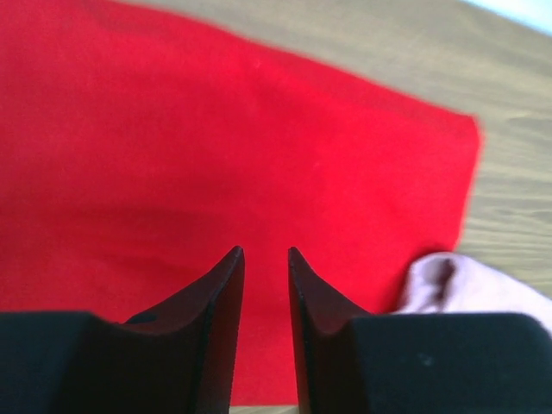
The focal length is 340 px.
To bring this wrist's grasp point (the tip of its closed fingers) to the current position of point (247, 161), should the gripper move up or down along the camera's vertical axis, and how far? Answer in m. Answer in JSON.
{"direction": "up", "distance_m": 0.046}

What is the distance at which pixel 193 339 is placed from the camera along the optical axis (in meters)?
0.067

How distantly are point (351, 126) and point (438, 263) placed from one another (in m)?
0.115

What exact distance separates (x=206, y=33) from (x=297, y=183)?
9.4 centimetres

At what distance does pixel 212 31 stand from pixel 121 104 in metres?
0.063

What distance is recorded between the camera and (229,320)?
10.9 centimetres

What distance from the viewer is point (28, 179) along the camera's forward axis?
0.489 ft

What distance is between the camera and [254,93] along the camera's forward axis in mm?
186

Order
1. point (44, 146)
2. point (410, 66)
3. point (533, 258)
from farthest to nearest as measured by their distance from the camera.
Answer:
1. point (533, 258)
2. point (410, 66)
3. point (44, 146)

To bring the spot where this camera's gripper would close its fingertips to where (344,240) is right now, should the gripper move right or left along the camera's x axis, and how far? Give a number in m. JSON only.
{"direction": "right", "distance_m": 0.049}

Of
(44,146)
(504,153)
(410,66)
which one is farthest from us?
(504,153)

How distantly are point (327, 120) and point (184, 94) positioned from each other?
85 millimetres

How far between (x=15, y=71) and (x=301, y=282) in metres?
0.151

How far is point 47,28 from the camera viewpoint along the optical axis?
146 millimetres

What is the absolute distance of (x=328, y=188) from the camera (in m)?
0.208

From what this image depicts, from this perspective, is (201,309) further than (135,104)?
No

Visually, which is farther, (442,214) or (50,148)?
(442,214)

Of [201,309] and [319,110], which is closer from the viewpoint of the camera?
[201,309]

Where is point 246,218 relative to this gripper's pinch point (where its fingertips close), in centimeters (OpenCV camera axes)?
(-1.2, -1.4, 4.3)

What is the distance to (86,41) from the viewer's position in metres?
0.151

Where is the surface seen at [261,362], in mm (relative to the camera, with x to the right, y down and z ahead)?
(-10, 90, 199)

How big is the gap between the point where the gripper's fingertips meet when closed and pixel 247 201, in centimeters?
5.0

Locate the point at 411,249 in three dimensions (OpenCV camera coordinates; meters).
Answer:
(0.094, 0.027, 0.237)

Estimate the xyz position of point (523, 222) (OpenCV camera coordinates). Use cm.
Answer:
(20.9, 0.9, 28.4)

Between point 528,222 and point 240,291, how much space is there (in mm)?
274

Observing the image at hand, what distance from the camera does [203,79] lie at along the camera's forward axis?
0.565 ft

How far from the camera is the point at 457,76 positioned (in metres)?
0.238
